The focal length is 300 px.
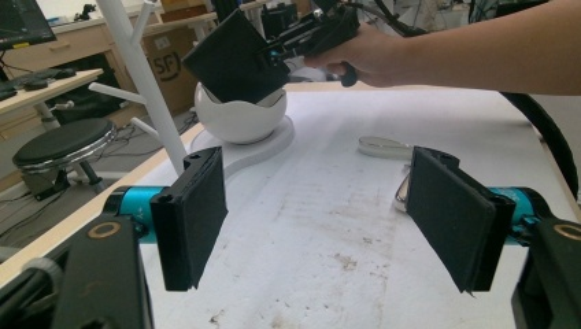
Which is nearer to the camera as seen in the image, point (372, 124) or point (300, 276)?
point (300, 276)

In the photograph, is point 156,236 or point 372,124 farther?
point 372,124

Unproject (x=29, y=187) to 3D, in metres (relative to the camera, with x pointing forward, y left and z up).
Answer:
(1.696, 1.497, -0.138)

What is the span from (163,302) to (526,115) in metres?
0.462

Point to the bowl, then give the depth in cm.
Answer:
(240, 119), 39.2 cm

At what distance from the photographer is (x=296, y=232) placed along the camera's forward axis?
11.52 inches

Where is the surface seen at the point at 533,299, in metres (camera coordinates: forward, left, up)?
(0.068, -0.056, -0.031)

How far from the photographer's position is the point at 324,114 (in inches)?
20.50

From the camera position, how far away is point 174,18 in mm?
2075

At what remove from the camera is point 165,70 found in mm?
2292

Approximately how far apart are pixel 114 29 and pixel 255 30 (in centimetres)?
16.6

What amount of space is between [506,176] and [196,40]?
2415mm

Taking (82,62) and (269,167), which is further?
(82,62)

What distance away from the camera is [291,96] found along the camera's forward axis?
0.629m

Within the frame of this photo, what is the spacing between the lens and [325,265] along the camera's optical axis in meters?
0.254

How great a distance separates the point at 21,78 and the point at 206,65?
157.6cm

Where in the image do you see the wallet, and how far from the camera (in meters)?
(233,58), 0.383 meters

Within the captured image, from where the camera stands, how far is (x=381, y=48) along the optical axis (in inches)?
14.23

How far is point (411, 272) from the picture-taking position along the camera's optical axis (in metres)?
0.234
